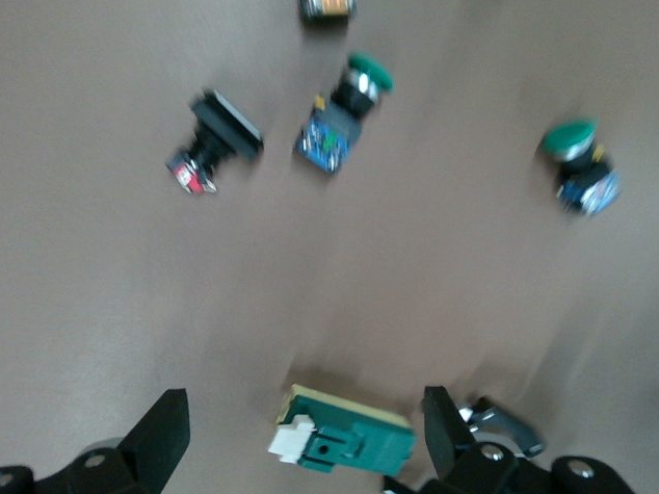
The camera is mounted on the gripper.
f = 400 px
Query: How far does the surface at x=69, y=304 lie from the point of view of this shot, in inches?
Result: Looks like 12 inches.
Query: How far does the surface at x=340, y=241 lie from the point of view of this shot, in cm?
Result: Depth: 33 centimeters.
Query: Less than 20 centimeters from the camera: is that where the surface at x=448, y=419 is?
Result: yes
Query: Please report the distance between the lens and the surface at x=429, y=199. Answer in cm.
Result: Depth: 34 centimeters.
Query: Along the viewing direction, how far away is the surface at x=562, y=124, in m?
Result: Depth: 0.34 meters.
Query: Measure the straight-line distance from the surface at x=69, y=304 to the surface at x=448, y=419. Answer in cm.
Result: I get 28 centimeters.
